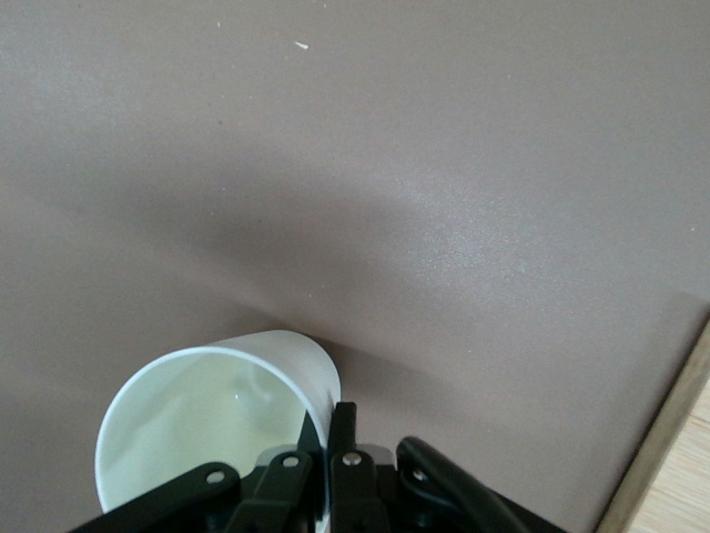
### the depth at point (142,237) (centimeters)?
Maybe 20.5 centimeters.

### Point (291,200) is how far from the camera (centimeters)?
20.2 centimeters, roughly.

### Give an estimate of the distance between point (142,237) and point (29,39). In centimeters, please.
Looks like 10.4 centimeters.

### Camera-to-point (548,366) range (centimeters)?
Around 20.5 centimeters.

### In this image, is point (250,325) over 8.6 centimeters away from the camera? Answer yes or no.
yes

### What depth would a depth sensor at the camera report for point (29,39) (centimeters)?
Roughly 19.8 centimeters.

### From where this photo was taken, how far away is point (584,27) (centimeters)?
The depth is 19.2 centimeters.

